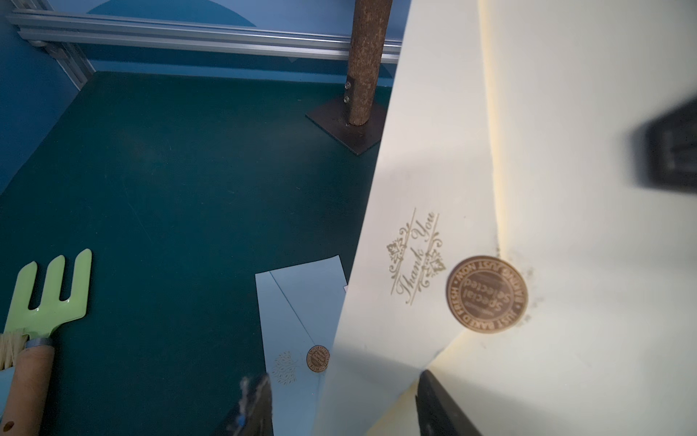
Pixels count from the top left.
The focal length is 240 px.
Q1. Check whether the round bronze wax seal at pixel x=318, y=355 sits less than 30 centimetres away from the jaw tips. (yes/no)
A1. Yes

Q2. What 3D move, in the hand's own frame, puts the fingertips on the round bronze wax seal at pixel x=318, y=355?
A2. Left: 2.8 centimetres, down: 14.0 centimetres, forward: 12.2 centimetres

